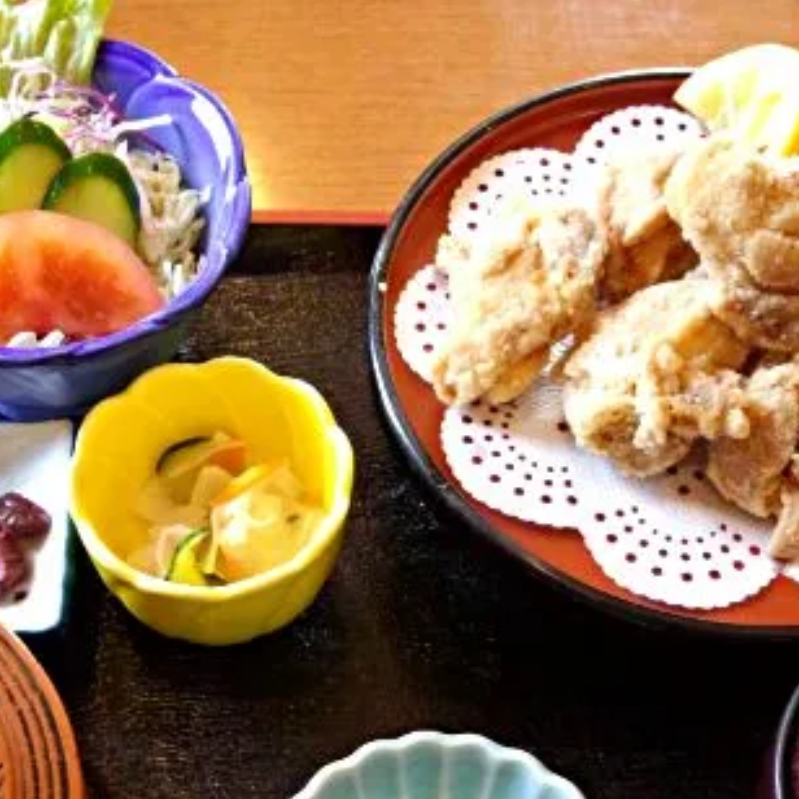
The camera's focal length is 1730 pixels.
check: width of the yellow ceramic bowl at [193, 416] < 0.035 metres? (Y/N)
N
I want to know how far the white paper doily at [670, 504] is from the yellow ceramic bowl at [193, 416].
0.133 metres
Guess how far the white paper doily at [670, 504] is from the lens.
0.476 metres
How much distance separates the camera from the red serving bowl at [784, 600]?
0.459 metres
